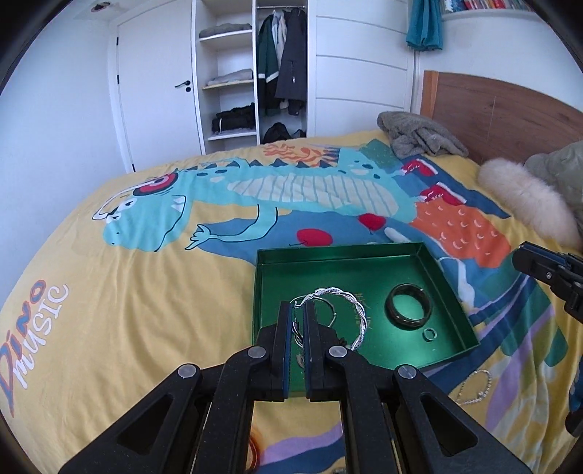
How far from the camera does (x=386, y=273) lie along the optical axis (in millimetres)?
357

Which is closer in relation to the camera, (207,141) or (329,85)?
(329,85)

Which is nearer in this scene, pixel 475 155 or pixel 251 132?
pixel 475 155

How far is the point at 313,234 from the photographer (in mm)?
427

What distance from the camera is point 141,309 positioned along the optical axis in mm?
290

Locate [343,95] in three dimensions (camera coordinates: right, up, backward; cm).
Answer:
(29.8, 97.3, -116.6)

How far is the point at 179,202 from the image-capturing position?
21.80 inches

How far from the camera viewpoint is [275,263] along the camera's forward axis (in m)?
0.371

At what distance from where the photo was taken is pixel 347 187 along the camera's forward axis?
0.584 m

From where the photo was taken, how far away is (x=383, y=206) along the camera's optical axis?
1.669ft

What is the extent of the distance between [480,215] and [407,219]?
0.627ft

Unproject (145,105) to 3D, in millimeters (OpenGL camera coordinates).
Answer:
(-1419, 1346, -1426)

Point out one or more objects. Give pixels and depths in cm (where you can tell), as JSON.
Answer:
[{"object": "bed", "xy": [127, 299], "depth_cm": 29.9}, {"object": "twisted silver bangle", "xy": [359, 310]}, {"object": "green tray", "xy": [452, 292], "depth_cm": 28.6}, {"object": "sparkling chain", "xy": [473, 388]}, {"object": "dark bangle", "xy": [409, 306]}, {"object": "small ring", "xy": [431, 334]}]

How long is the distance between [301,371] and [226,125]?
1.607 meters

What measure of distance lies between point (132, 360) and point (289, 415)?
0.225 meters

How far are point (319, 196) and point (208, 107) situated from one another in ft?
4.365

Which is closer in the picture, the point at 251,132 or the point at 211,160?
the point at 211,160

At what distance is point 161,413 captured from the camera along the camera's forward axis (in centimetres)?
4.4
